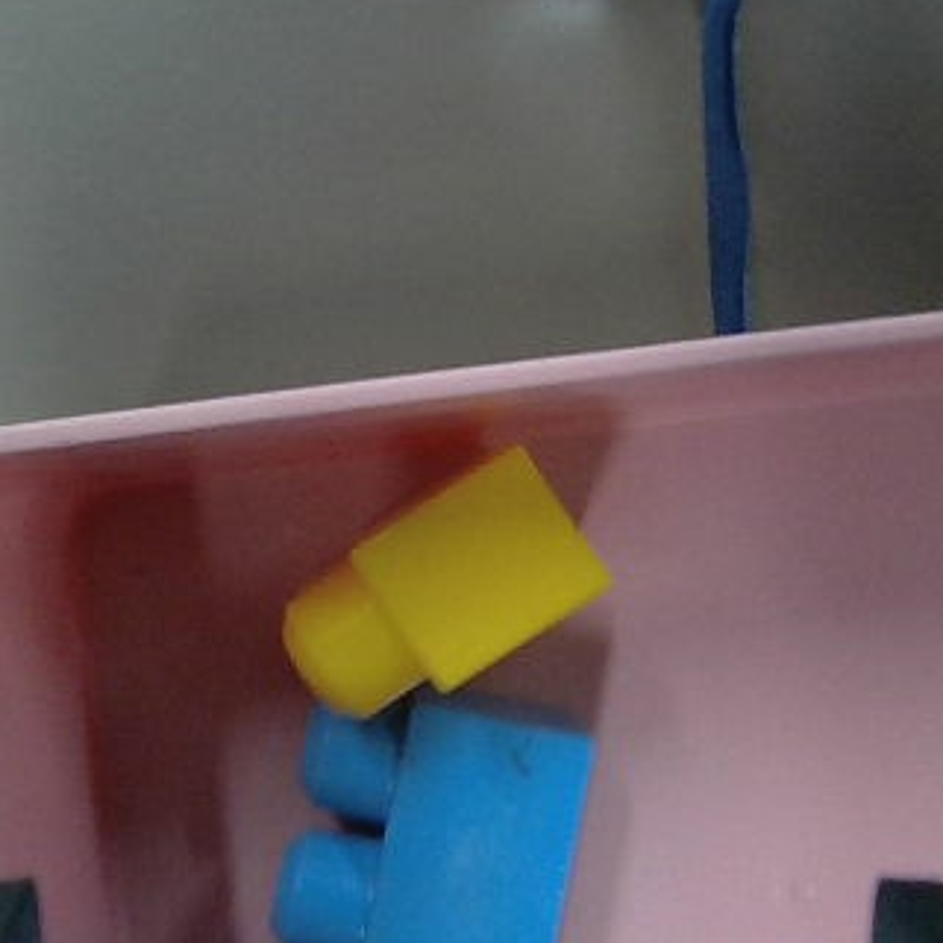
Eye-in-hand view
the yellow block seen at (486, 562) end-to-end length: 5.8 centimeters
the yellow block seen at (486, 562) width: 3.1 centimeters
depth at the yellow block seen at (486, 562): 24.8 centimeters
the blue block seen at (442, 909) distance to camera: 27.5 centimeters
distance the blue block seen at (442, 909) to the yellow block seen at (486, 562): 7.8 centimeters
